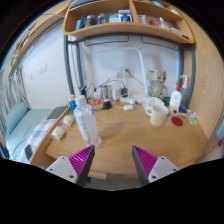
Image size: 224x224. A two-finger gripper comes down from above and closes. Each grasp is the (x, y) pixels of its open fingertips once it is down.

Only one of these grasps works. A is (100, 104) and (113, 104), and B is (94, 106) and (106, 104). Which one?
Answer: A

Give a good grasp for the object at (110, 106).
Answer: [[101, 106], [113, 103]]

